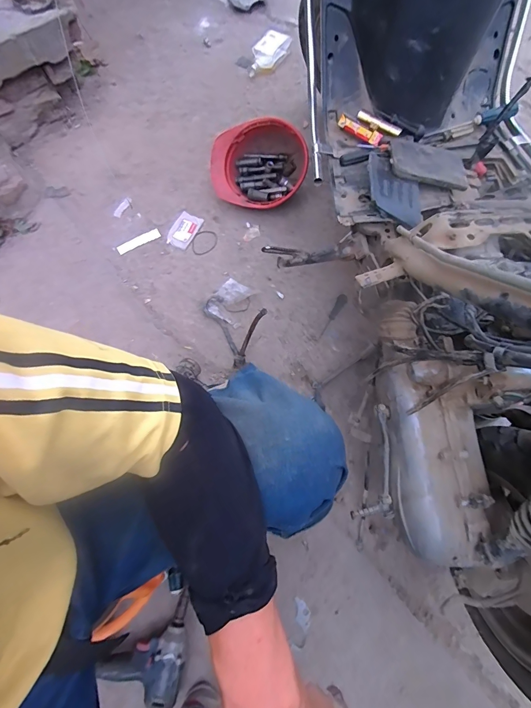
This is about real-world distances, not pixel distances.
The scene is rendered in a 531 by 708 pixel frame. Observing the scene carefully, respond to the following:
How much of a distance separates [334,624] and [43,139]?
155.5 centimetres

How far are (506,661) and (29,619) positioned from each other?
0.663m

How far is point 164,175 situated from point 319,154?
568 mm

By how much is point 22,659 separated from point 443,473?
1.761ft

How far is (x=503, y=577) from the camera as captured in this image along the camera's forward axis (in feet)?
1.523

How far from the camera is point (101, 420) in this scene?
0.720 ft

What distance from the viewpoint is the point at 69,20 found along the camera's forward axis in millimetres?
960

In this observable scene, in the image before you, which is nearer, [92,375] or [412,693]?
[92,375]

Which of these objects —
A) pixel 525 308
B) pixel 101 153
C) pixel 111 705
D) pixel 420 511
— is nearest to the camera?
pixel 525 308

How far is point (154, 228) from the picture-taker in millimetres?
1008

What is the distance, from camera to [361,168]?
701 mm

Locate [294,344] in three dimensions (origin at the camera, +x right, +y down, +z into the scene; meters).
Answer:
(0.078, -0.025, 0.895)

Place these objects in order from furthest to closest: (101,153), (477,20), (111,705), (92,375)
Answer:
(101,153) → (111,705) → (477,20) → (92,375)

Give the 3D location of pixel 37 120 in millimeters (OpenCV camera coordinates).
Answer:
(-718, -736, 1068)

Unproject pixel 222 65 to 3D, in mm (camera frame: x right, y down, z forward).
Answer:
(-158, -1070, 1253)

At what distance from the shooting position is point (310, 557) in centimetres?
72.3

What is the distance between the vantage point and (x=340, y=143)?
748 millimetres

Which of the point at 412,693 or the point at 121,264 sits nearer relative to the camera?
the point at 412,693

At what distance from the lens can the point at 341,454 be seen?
0.342 m

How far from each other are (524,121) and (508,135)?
25.17 inches

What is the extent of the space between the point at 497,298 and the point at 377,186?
40.8 cm

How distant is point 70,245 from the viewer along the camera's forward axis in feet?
3.215

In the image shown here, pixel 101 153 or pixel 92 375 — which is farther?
pixel 101 153
